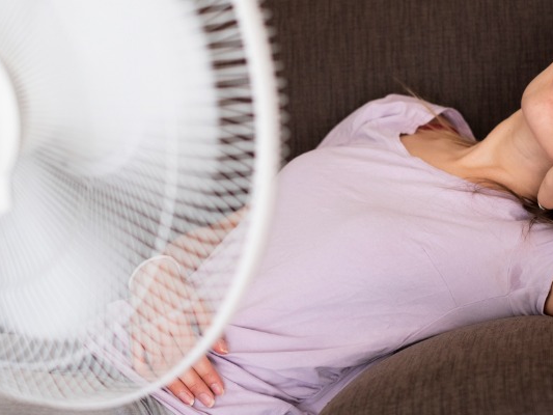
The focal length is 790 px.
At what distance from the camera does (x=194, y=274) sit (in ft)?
1.93

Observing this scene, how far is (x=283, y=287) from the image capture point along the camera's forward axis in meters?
1.17

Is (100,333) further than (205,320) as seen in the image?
Yes

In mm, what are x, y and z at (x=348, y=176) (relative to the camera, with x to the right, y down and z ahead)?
(118, -51, 1299)

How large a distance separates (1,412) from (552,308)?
758 mm

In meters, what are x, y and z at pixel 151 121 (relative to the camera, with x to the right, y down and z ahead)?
(-0.09, -0.06, 0.56)

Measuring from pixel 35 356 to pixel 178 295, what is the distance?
0.53 feet

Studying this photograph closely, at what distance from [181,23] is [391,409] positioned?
1.64ft

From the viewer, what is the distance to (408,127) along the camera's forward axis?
1.44m

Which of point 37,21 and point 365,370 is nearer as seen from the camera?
point 37,21

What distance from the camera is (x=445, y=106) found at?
5.12 ft

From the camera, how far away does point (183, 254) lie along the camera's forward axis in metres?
0.61

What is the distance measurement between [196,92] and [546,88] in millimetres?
802

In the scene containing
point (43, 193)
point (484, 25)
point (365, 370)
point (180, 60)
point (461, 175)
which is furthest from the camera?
point (484, 25)

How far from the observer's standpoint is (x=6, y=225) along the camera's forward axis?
26.4 inches

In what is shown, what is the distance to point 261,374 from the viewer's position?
1.19m

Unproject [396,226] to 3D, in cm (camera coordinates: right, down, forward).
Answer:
(18, 3, 116)

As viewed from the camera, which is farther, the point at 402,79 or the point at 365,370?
the point at 402,79

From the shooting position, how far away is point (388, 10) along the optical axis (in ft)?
5.12

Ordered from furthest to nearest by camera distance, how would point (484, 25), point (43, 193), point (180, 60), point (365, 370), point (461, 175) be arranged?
point (484, 25) > point (461, 175) > point (365, 370) > point (43, 193) > point (180, 60)

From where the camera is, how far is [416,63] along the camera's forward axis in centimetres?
156

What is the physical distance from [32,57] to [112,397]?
264 millimetres

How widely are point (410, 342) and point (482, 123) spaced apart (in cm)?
57
